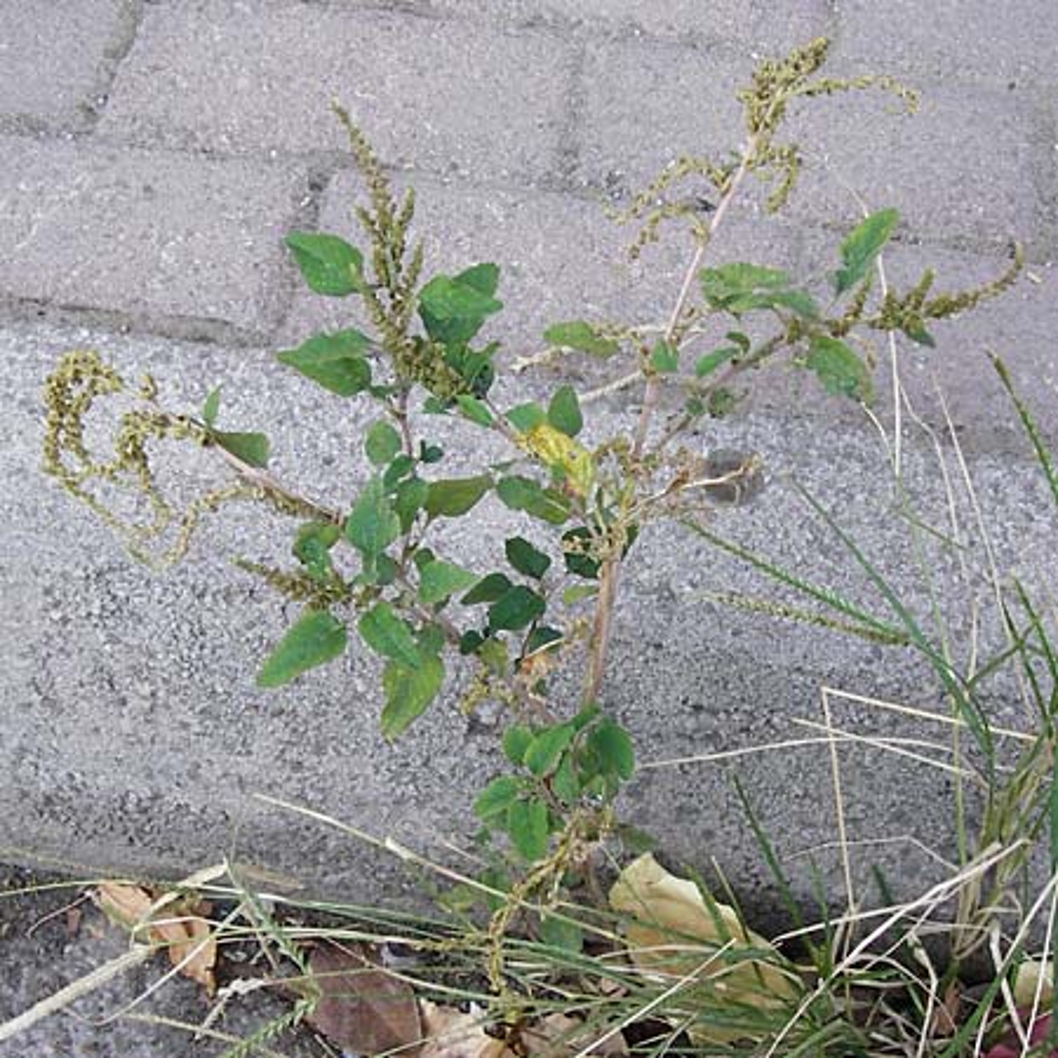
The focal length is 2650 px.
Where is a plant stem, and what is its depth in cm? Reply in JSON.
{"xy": [645, 429], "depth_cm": 91.3}
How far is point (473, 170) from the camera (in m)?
1.322
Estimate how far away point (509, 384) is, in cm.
118.4
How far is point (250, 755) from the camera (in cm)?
103.7
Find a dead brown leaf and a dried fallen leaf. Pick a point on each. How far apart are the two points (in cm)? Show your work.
Dead brown leaf: pixel (165, 927), depth ≈ 100.9 cm
Dried fallen leaf: pixel (680, 953), depth ≈ 97.0 cm
Offset across the image ≈ 19.4 cm
Depth offset = 100.9 − 97.0 = 3.9 cm
Distance = √(offset across the image² + depth offset²) = √(19.4² + 3.9²) = 19.8 cm
